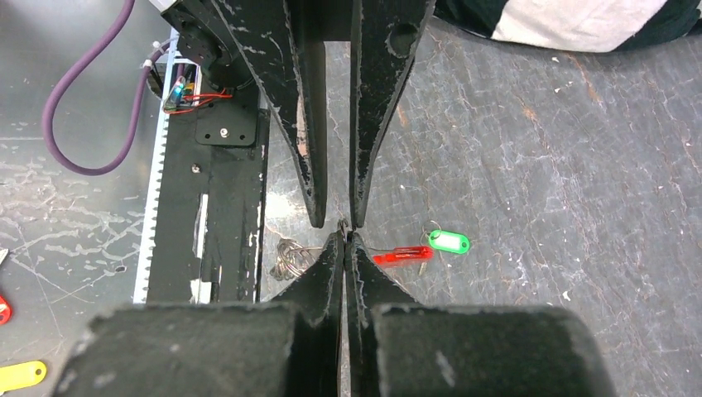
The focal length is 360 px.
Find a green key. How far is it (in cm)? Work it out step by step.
Position in the image: (449, 241)
Edges: (429, 237), (469, 246)
Apparent span = √((469 - 429)² + (246 - 237)²) = 41 px
True span ≈ 4.9 cm
Distance = focal length · true span / apparent span = 360 · 4.9 / 41 = 43.0 cm
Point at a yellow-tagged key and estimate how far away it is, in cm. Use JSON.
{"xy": [21, 375], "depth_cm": 34.6}
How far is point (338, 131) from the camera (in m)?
0.438
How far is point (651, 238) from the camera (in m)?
0.435
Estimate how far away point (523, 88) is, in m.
0.471
